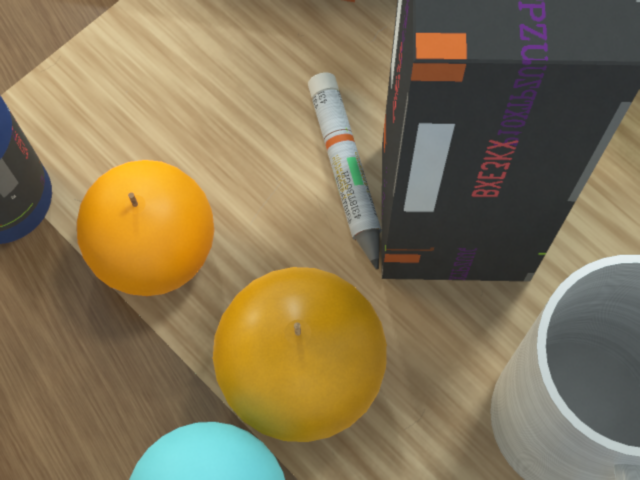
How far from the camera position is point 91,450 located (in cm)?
47.5

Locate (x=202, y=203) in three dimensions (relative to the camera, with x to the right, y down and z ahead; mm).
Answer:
(-52, -16, 471)

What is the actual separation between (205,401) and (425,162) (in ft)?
0.56

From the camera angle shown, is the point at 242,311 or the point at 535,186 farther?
the point at 242,311

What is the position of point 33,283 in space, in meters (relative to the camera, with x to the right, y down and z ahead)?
(-0.135, 0.021, 0.503)

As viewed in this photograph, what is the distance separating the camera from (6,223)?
1.610 ft

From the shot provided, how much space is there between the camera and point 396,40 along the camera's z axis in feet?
1.33

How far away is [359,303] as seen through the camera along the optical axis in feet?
1.44

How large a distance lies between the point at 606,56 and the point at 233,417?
0.814 ft

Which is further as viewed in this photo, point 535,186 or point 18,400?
point 18,400

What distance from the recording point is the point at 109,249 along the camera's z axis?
45.5 cm

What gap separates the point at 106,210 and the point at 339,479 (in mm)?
156

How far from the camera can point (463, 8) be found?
31.7cm

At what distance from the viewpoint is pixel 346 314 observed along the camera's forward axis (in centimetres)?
43.1

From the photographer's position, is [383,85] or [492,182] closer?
[492,182]

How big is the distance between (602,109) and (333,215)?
0.647 ft

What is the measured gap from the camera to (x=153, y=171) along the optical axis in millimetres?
465
